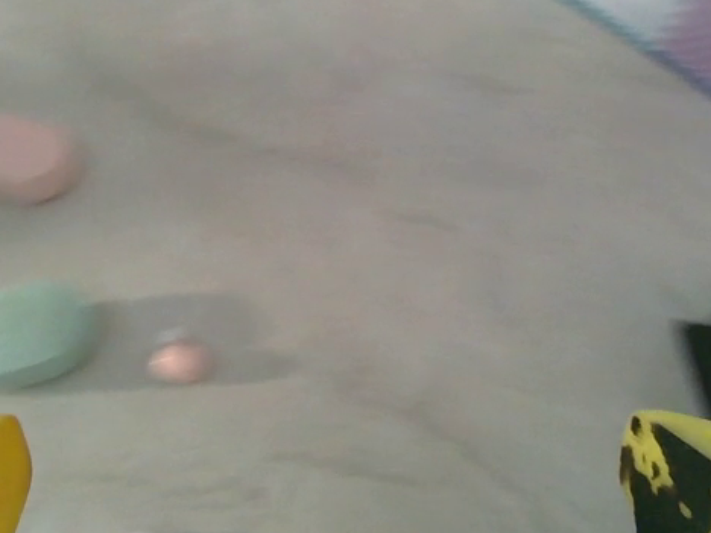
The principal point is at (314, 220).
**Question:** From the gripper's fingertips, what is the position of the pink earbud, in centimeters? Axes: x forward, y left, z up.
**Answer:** (17.0, 6.1, -2.7)

